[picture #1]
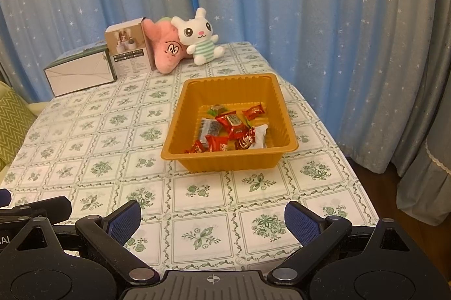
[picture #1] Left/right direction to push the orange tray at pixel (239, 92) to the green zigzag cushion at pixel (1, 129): left.
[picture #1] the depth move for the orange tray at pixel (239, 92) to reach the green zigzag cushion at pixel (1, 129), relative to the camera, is farther
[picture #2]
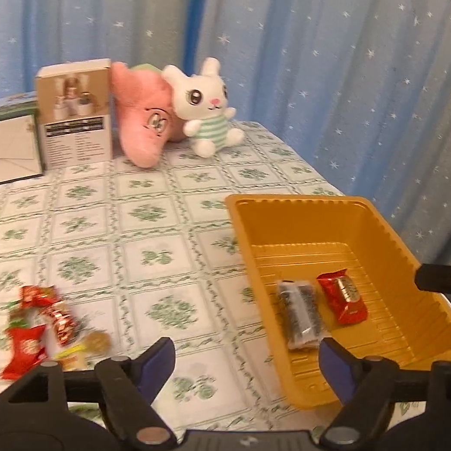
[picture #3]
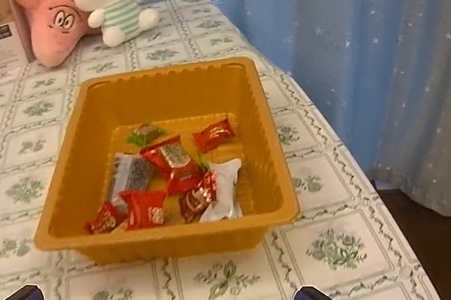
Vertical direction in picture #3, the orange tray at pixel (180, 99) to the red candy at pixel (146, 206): down.
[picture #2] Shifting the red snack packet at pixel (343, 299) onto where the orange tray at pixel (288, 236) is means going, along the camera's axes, 5.1 centimeters to the left, 7.7 centimeters up and 9.3 centimeters forward.
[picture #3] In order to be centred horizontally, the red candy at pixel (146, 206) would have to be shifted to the right.
